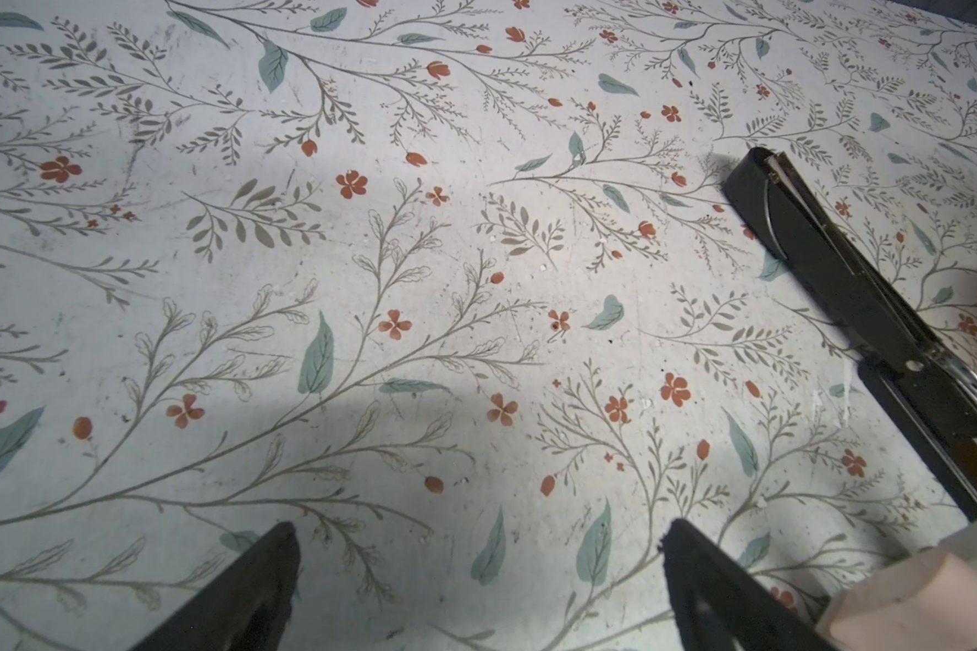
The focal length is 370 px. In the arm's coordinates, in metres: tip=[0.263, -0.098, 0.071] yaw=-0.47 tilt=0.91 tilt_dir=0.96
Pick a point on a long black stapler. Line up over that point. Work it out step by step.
Long black stapler: pixel (914, 392)
Going straight down, the gripper lands at: (450, 532)
Error right in the picture ≈ 0.255 m
Error up in the picture ≈ 0.061 m
Picture right, in the arm's axes = (cos(yaw), sin(yaw)) = (cos(-0.47), sin(-0.47)) = (0.892, -0.453)
Picture up, in the arm's axes = (-sin(yaw), cos(yaw)) = (0.453, 0.892)
Move = error right × picture right + error up × picture up = 0.255 × (0.892, -0.453) + 0.061 × (0.453, 0.892) = (0.255, -0.061) m
Goal = tip + move = (0.263, -0.098) + (0.255, -0.061) = (0.518, -0.159) m
Distance to move = √(0.255² + (-0.061)²) = 0.262 m
Lined up already (within 0.02 m)? 0.262 ≥ 0.02, so no
